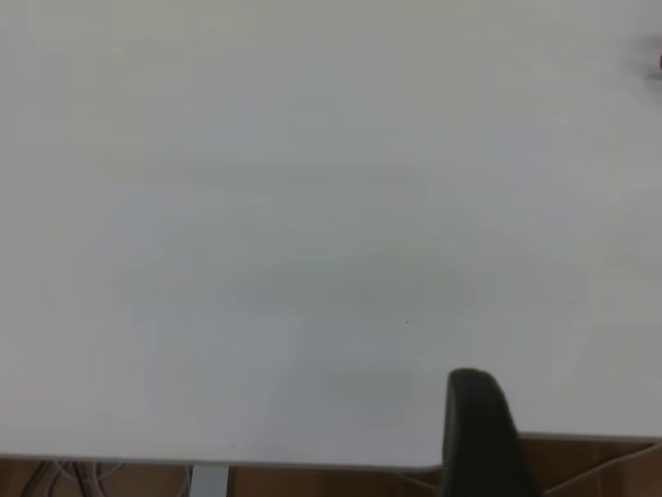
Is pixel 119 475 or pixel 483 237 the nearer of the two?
pixel 483 237

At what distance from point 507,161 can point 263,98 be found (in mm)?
203

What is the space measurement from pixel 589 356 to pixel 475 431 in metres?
0.413

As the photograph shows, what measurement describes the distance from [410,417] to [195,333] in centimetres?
15.8

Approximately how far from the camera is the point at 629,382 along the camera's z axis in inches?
18.56

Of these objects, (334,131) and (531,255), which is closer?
(531,255)

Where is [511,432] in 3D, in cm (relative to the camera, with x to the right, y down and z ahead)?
(2.6, 2.7, 10.1)

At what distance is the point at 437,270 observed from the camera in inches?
20.07

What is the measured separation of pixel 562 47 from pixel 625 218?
0.543 feet

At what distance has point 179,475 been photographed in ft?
4.356

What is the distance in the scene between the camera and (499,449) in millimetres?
95

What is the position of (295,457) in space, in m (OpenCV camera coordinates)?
(-0.023, 0.135, 0.454)

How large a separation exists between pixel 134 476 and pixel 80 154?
943mm

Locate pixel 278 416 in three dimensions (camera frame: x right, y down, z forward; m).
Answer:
(-0.035, 0.111, 0.466)

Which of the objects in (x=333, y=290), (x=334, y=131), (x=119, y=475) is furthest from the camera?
(x=119, y=475)

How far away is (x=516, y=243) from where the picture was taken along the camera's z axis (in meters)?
0.518

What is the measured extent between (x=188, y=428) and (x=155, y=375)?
0.044 m

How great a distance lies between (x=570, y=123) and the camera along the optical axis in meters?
0.564

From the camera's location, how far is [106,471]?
4.417ft

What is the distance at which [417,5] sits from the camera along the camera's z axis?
2.035 ft

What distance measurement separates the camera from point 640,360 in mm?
478

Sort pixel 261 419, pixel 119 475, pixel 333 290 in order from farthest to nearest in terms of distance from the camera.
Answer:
1. pixel 119 475
2. pixel 333 290
3. pixel 261 419
